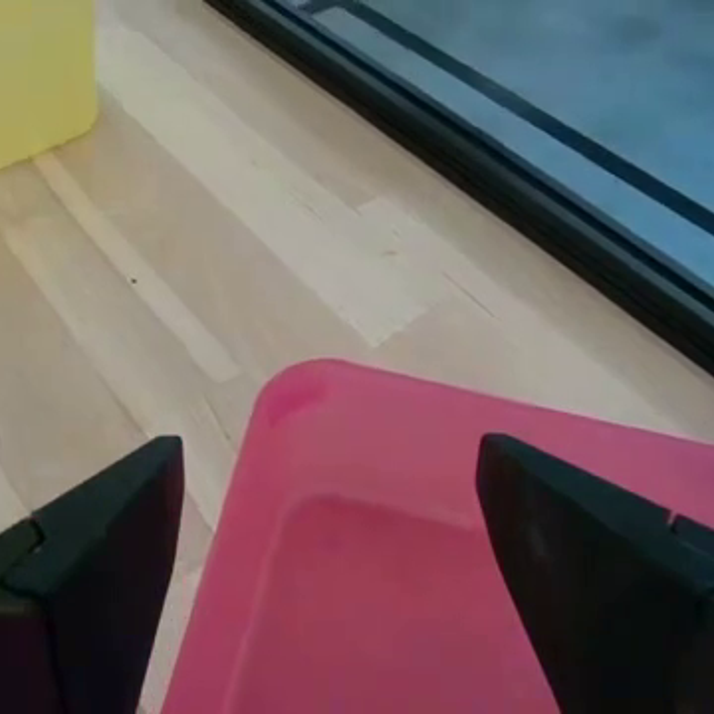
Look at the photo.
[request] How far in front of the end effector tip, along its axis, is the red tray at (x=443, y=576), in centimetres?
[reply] around 7.6cm
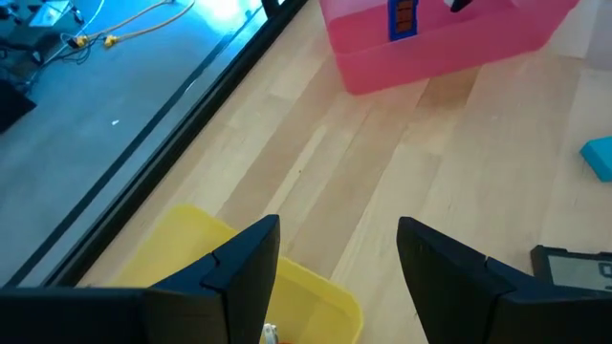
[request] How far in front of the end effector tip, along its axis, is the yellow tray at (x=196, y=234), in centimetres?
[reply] around 15.8cm
